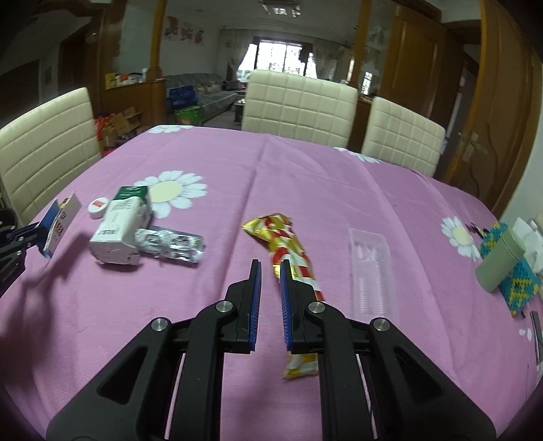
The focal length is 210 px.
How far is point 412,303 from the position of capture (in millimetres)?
198

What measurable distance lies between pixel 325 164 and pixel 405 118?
52.7cm

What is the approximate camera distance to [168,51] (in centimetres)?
252.7

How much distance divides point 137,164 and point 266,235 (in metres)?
0.335

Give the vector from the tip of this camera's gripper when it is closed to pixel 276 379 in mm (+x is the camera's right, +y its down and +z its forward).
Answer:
(3, 94, 3)

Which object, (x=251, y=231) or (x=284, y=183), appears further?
(x=284, y=183)

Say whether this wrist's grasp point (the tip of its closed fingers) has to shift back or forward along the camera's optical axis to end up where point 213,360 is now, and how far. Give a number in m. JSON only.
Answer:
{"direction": "back", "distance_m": 0.079}

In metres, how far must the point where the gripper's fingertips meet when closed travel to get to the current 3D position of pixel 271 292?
0.080

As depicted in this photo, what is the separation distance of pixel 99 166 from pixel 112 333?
1.322ft

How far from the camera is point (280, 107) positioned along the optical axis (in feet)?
2.235

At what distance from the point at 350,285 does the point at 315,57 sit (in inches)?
233.10

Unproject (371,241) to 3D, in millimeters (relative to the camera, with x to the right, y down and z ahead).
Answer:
(147, 34, 279)

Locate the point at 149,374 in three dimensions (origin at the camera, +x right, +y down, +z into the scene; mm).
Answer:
(-35, 45, 40)

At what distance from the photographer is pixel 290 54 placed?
171.60 inches

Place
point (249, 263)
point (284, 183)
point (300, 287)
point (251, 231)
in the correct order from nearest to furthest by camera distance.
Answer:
1. point (300, 287)
2. point (249, 263)
3. point (251, 231)
4. point (284, 183)

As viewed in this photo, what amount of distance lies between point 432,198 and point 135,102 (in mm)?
2672

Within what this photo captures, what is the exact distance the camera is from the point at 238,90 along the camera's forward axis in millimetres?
4540

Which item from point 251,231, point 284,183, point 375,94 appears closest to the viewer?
point 251,231

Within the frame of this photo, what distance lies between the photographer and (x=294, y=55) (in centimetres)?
436.2

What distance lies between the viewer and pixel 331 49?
3921mm

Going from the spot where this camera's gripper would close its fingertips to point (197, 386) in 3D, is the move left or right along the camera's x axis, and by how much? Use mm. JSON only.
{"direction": "left", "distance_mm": 21}

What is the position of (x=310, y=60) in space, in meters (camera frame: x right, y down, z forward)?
(1.056, -4.200, 4.377)

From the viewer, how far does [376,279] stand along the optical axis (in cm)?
22.5

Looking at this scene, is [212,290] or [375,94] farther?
[375,94]

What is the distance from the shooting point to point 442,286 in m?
0.222

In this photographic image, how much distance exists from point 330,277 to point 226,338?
18.1 centimetres

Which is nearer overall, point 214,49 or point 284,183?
point 284,183
